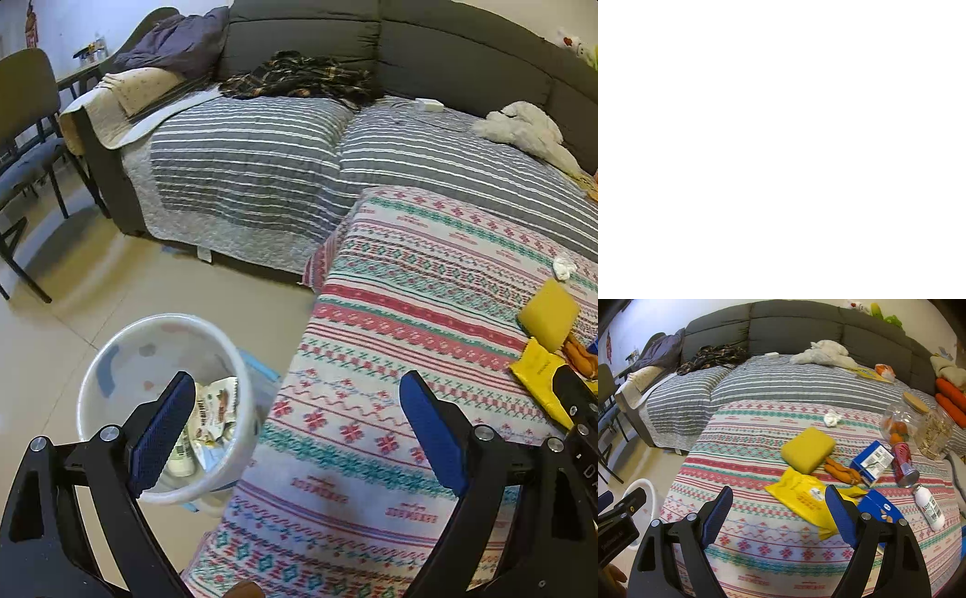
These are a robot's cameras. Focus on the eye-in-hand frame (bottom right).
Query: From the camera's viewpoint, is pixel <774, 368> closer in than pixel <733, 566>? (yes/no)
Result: no
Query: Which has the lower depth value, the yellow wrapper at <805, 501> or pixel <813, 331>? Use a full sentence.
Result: Of the two, the yellow wrapper at <805, 501> and pixel <813, 331>, the one nearest the camera is the yellow wrapper at <805, 501>.
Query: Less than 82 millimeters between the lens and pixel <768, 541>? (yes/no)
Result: no
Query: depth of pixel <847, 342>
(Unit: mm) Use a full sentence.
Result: The picture puts pixel <847, 342> at a depth of 597 millimeters.
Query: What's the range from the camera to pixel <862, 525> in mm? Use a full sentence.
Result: The z-distance from the camera to pixel <862, 525> is 65 millimeters.
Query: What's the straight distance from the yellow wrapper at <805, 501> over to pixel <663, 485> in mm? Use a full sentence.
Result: A string stretched from the yellow wrapper at <805, 501> to pixel <663, 485> would measure 747 millimeters.
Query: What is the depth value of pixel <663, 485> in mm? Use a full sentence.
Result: In camera coordinates, pixel <663, 485> has a depth of 545 millimeters.
